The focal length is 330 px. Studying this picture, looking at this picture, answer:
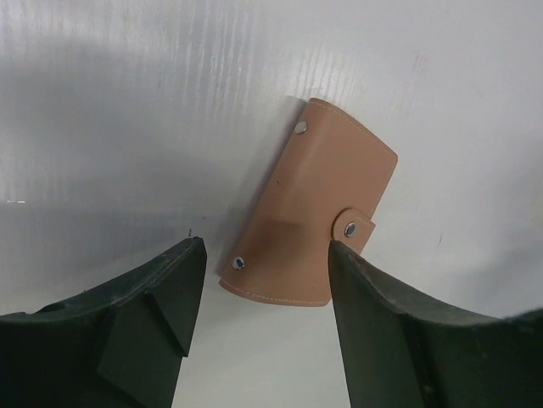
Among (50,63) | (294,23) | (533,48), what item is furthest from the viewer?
(533,48)

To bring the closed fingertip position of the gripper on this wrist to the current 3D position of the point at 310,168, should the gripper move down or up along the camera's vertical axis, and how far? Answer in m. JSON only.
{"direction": "up", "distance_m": 0.036}

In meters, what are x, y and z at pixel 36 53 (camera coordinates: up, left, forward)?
(0.052, 0.078, 0.110)

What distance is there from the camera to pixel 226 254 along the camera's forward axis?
0.177 metres

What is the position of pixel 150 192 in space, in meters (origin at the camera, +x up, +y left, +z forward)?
(0.007, 0.052, 0.145)

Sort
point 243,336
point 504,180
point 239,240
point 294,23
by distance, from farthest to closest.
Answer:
point 504,180 > point 243,336 > point 239,240 > point 294,23

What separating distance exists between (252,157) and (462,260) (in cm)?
26.4

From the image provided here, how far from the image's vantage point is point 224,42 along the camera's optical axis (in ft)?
0.459

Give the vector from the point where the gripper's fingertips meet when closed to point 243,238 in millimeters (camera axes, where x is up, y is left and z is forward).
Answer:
(1, 10, 25)

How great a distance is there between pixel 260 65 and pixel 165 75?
44 millimetres

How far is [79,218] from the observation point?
0.134 meters

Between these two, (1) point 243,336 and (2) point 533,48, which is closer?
(1) point 243,336

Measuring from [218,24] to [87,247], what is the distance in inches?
4.27

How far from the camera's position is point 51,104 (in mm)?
117

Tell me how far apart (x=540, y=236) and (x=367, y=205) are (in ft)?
1.174

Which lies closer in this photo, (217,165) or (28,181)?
(28,181)

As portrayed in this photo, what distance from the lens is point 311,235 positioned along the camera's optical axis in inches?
7.24

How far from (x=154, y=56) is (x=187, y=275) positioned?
8.5cm

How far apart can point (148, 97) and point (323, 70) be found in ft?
0.291

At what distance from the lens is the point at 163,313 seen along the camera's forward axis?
0.314 ft

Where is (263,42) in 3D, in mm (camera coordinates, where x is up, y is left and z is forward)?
(75, 3, 149)

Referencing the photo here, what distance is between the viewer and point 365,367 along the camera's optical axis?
81 mm

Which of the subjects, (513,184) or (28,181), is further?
(513,184)

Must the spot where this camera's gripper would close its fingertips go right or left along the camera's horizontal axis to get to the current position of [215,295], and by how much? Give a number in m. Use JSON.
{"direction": "left", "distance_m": 0.026}

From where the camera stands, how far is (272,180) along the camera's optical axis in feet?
0.557

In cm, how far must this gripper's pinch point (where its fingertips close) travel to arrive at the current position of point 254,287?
3.7

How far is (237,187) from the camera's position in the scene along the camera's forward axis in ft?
0.547
